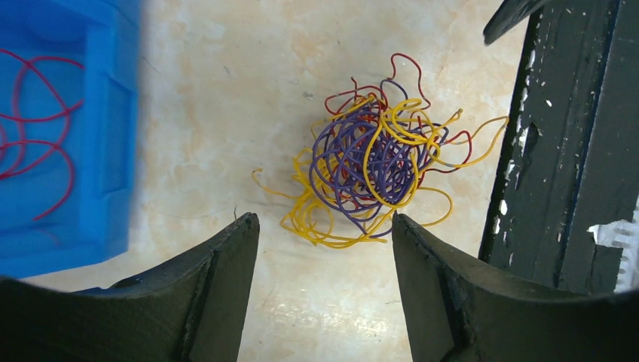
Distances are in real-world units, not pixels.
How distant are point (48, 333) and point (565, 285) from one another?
33.5cm

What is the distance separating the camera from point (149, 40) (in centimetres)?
24.3

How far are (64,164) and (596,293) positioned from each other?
0.435m

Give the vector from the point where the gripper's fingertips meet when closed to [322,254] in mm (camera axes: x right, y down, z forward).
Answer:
(-2, 39, 109)

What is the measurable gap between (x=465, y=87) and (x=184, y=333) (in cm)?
26.6

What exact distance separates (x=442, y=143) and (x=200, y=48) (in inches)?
7.97

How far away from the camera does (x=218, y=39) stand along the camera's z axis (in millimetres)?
248

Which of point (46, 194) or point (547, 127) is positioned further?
point (547, 127)

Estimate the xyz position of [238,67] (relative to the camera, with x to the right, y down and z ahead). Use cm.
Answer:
(-6.6, -8.7, 24.9)

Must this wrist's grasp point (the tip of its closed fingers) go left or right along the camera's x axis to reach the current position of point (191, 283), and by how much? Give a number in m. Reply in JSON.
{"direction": "left", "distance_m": 0.032}

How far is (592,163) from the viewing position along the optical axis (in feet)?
0.881

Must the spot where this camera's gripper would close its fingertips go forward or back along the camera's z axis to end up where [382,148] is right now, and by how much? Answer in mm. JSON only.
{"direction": "forward", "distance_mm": 35}

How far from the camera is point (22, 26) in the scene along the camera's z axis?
199mm

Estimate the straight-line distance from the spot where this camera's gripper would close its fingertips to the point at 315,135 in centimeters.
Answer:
12.0

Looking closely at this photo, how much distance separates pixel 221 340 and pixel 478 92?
0.260 metres

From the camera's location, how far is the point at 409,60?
0.260 metres

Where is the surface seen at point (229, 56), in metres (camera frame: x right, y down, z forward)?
(-0.073, -0.095, 0.249)

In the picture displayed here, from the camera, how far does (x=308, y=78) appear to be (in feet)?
0.834

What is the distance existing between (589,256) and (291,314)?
25.2 cm

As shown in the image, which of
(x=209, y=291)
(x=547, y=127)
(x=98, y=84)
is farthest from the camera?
(x=547, y=127)

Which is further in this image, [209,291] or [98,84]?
[98,84]

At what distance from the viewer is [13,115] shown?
233 mm

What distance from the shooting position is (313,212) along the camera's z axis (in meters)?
0.257

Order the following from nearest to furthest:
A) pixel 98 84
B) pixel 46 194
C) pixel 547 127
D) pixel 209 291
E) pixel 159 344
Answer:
pixel 159 344 → pixel 209 291 → pixel 98 84 → pixel 46 194 → pixel 547 127

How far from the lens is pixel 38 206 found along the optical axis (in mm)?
236

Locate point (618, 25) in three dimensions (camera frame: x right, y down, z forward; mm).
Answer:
(243, -129, 267)
